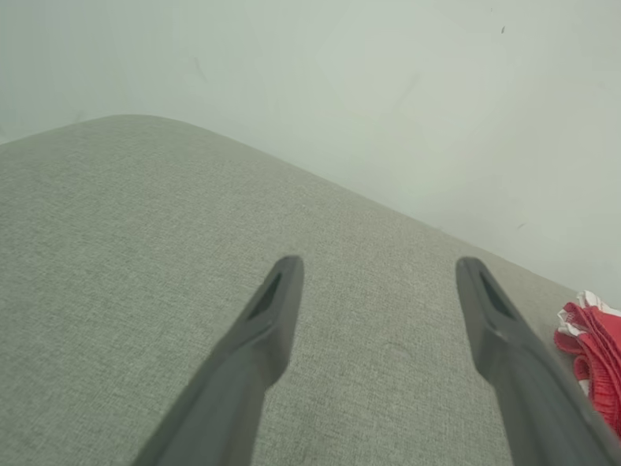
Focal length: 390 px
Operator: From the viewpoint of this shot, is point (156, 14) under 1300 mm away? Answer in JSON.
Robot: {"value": true}
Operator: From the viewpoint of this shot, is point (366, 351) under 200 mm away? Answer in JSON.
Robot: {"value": false}
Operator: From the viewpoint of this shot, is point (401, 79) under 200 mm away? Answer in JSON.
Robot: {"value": false}
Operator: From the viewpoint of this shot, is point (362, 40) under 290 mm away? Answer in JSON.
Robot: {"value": false}
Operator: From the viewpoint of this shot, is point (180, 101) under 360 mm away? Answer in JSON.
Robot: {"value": false}
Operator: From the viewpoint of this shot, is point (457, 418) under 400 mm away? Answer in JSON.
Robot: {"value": true}
